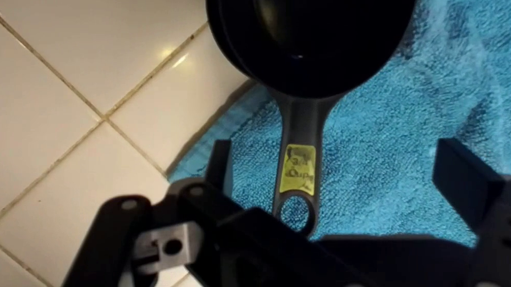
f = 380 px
Looking through the camera, the yellow label is about 195 mm away.
The real-world width of the yellow label is close to 17 mm.
In real life, the yellow label is about 24 mm long.
